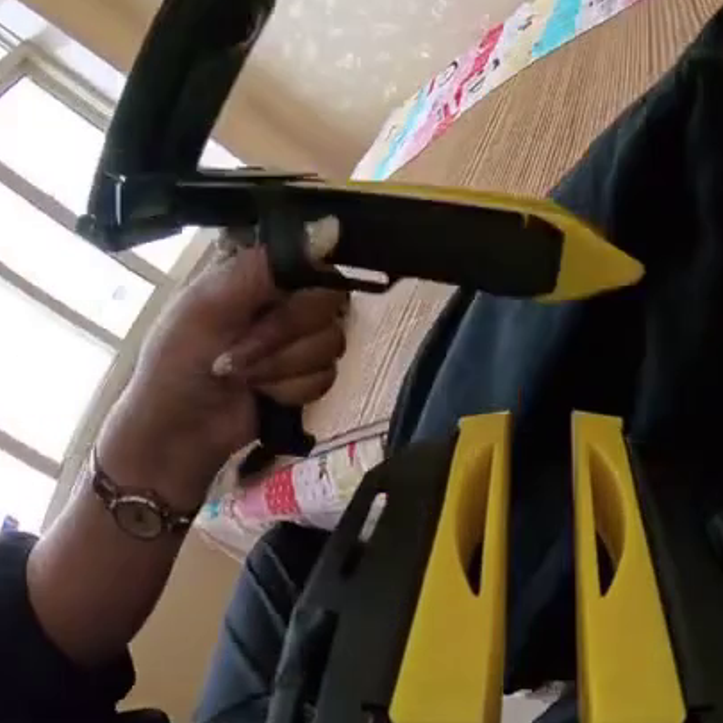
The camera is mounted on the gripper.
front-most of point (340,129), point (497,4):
point (497,4)
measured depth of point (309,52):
6.3 feet
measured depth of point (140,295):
6.7 feet
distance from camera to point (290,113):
7.3 feet
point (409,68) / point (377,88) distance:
0.6 feet
